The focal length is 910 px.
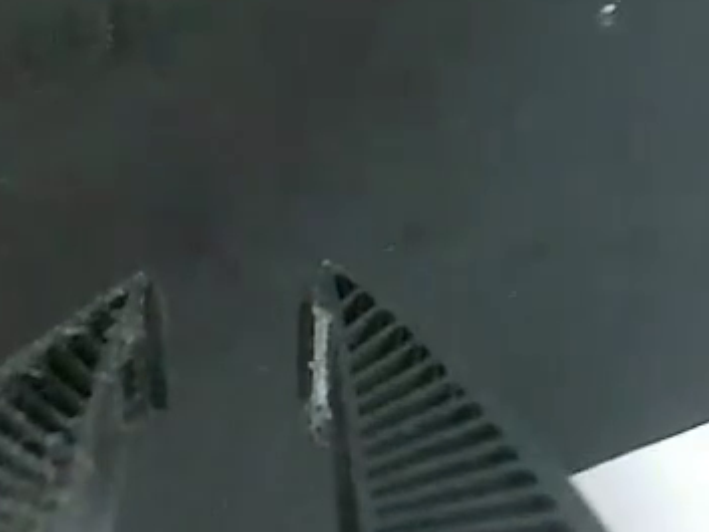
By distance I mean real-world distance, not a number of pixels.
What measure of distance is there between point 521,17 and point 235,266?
0.134 meters

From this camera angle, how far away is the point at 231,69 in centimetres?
27.7

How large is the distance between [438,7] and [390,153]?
52 mm

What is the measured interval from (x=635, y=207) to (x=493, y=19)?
9.9 cm

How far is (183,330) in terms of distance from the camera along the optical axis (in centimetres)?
28.9

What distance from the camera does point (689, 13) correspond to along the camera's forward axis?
1.180 ft

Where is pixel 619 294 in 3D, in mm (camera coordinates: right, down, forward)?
(101, 10, 373)

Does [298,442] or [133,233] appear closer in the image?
[133,233]

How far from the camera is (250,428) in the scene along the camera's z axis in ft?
1.013

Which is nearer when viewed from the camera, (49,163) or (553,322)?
(49,163)

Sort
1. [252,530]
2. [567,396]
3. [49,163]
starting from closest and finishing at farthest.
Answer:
1. [49,163]
2. [252,530]
3. [567,396]

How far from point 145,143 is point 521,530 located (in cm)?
20.3

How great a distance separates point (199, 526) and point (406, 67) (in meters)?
0.168

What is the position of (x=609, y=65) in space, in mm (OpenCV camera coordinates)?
(93, -74, 347)

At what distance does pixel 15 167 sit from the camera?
0.252m

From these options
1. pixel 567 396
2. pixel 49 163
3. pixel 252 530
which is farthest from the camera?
pixel 567 396

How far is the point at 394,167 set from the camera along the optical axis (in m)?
0.313

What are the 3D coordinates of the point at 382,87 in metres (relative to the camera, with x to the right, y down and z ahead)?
(0.010, -0.060, 0.304)

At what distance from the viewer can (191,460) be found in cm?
30.1

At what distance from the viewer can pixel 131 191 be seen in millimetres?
270

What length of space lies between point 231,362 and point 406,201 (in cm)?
8.1

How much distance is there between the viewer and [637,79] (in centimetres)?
35.5

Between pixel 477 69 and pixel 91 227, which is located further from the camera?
pixel 477 69
